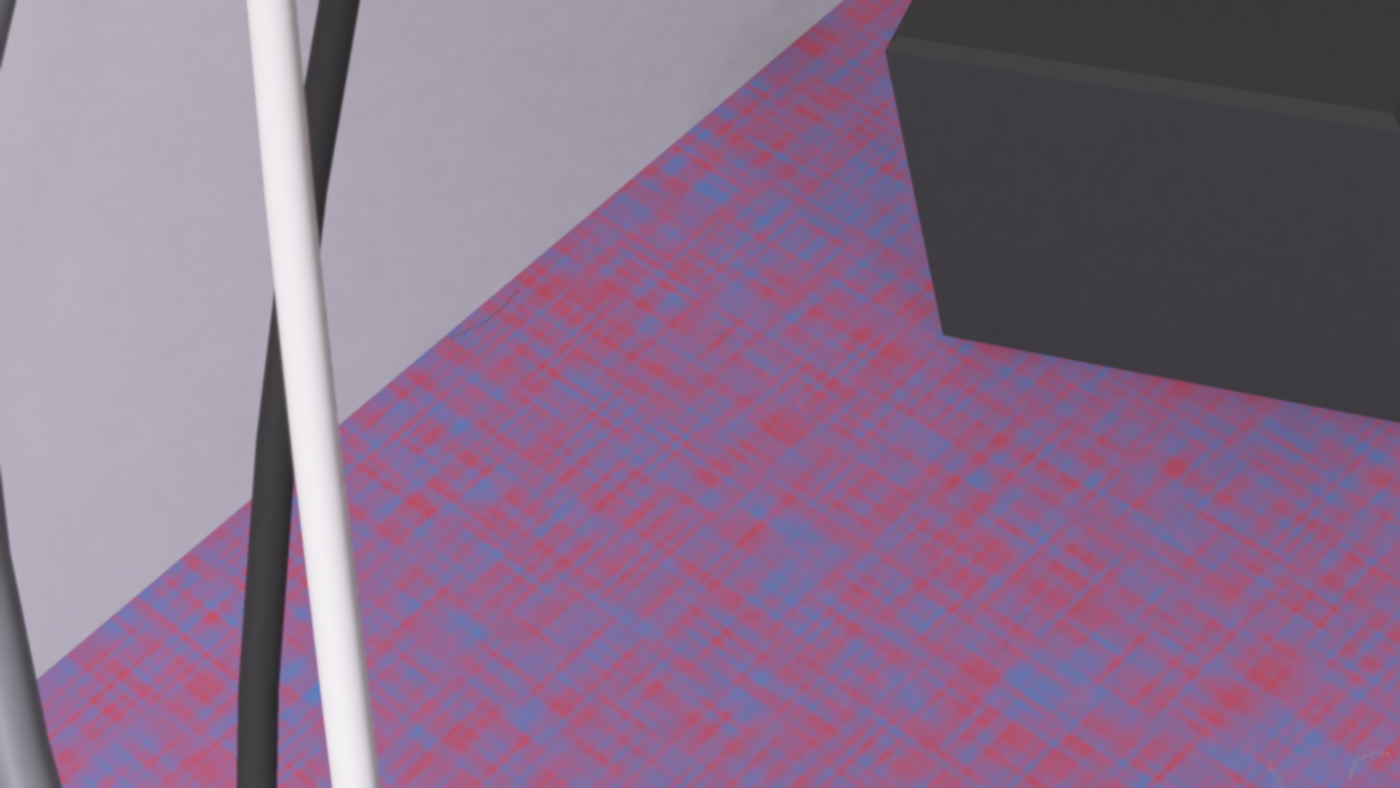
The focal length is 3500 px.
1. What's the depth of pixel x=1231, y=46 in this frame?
58.1 cm
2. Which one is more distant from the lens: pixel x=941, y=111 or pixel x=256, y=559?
Pixel x=941, y=111
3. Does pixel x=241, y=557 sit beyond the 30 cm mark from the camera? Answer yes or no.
Yes
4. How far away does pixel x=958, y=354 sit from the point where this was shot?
65.1 cm
